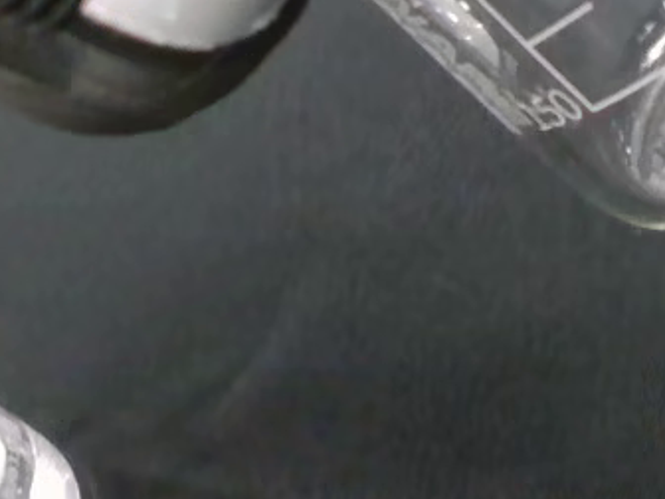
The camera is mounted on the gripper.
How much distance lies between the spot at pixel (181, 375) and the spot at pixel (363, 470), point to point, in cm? 5.9 cm
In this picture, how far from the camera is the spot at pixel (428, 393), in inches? 7.7 in
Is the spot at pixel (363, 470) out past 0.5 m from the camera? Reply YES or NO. NO
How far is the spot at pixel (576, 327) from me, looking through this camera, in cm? 18.6 cm
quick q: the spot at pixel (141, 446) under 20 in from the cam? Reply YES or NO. YES
